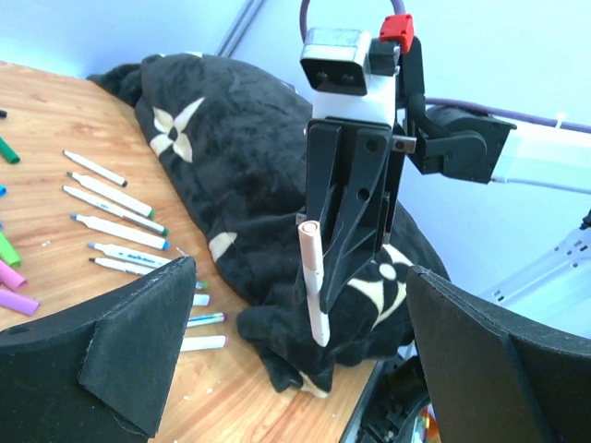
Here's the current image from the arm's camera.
In the pointing direction, the distance still to close between the jaws and the white marker at pixel (90, 184) is 9.4 inches.
With the gripper as reference, the white marker at pixel (90, 184) sits to the left.
The axial distance from the jaws to the pink-tipped marker at pixel (25, 305) is 2.0 inches.
Along the gripper's pointing direction, the white pen at pixel (102, 225) lies ahead of the fingertips by 6.9 inches.
The lateral correction needed for the pink-tipped marker at pixel (25, 305) is to the left.
In this image, the white pen at pixel (102, 225) sits on the gripper's left.
